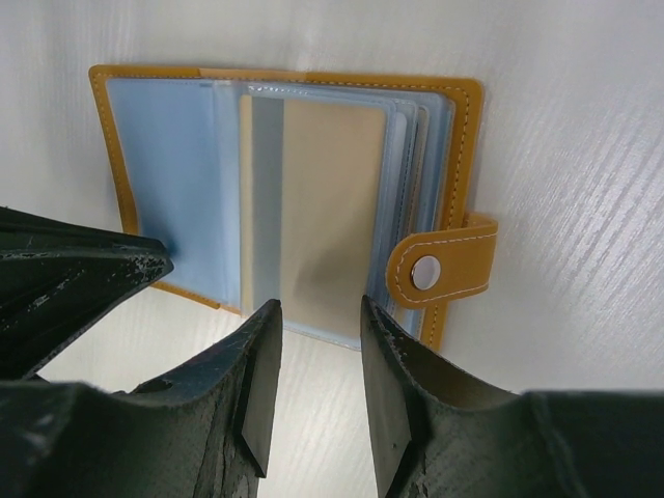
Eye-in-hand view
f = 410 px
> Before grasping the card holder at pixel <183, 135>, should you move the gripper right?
No.
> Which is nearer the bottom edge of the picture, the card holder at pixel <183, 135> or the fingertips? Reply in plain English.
The fingertips are closer to the bottom edge than the card holder at pixel <183, 135>.
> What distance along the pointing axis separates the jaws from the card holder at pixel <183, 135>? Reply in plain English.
Only counting the approach direction, the card holder at pixel <183, 135> is forward of the fingertip plane by 5.9 cm.
